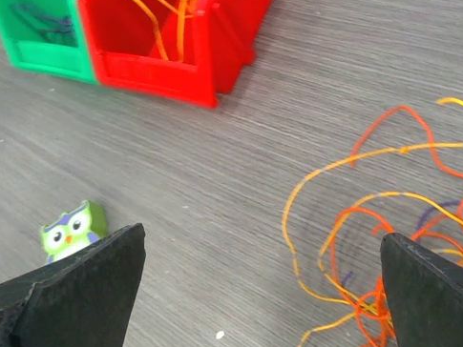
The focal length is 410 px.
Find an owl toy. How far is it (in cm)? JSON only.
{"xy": [79, 229], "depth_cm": 31.2}
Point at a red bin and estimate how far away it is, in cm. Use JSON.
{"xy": [169, 39], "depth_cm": 37.2}
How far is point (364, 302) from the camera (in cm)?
23.9
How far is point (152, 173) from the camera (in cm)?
33.0
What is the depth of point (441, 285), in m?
0.098
